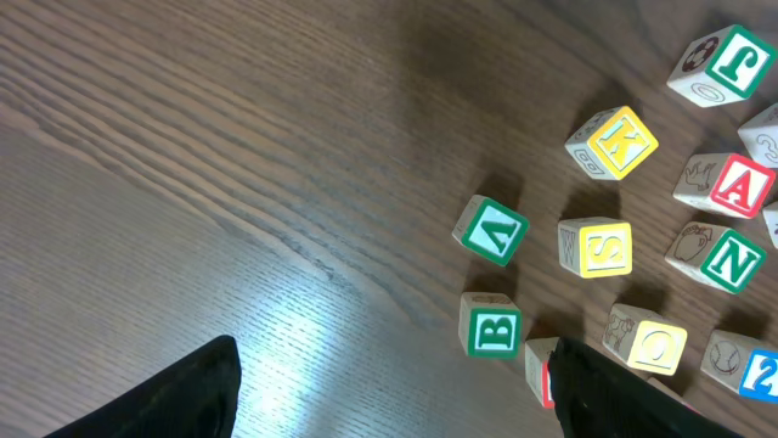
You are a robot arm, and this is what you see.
Q1. Which side of the yellow block at pixel (623, 141) do I nudge, right or left, so it ends up farther from the middle of the image?
A1. Left

Q2. To get the yellow block at pixel (623, 141) farther from the gripper, should someone slide it right or left in the camera image?
A2. Right

